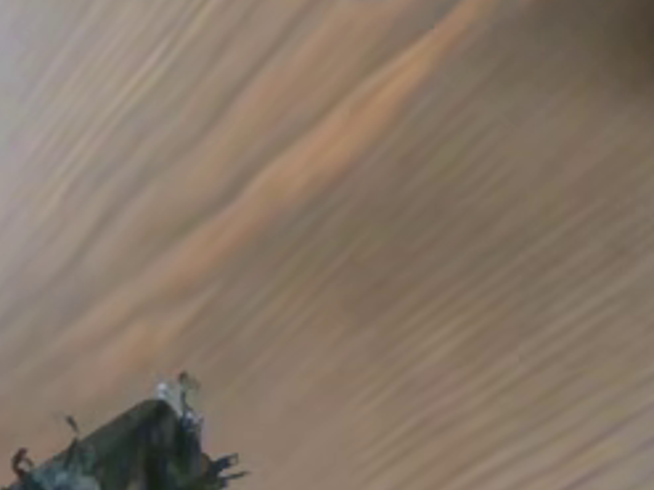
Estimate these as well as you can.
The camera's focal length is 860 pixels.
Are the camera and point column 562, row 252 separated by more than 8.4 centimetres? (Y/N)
Y
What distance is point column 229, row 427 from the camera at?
28.8 centimetres
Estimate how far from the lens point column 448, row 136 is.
22.0 centimetres
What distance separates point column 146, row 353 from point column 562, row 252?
17.0 centimetres
